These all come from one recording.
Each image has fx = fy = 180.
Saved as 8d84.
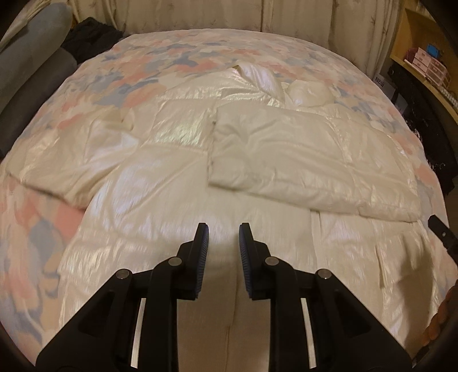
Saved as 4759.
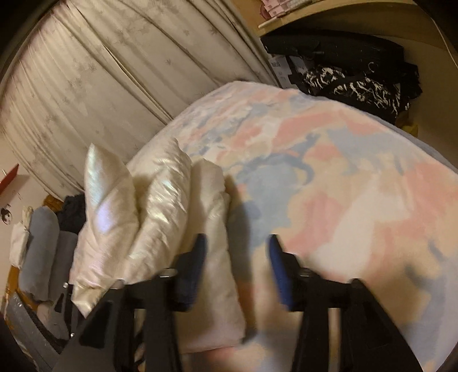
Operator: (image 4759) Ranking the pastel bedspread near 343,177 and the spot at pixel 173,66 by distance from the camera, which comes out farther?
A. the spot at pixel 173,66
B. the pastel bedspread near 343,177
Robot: A
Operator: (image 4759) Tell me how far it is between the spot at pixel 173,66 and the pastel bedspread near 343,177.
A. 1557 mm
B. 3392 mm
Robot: A
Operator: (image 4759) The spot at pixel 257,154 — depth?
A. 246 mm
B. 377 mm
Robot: B
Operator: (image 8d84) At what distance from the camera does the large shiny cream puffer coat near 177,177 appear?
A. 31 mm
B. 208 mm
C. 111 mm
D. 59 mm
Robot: B
